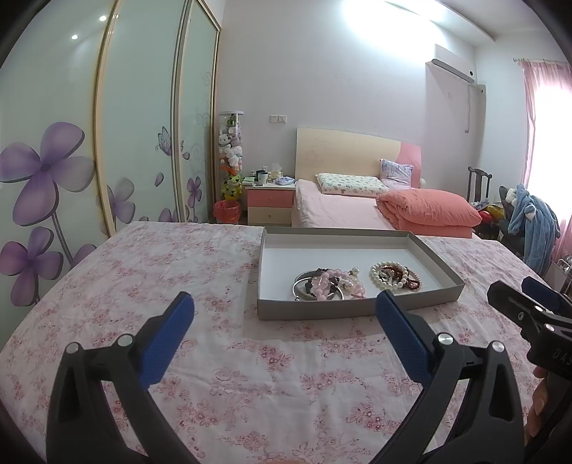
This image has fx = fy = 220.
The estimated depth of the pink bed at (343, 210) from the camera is 1.55 m.
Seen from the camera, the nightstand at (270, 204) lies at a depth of 2.08 m.
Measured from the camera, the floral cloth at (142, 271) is 0.32 m away.
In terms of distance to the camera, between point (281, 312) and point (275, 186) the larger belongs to point (275, 186).
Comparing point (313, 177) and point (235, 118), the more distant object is point (313, 177).
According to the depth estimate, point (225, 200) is 2.15 m from the camera.
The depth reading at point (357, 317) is 0.26 m.
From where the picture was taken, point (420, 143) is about 2.13 m away.
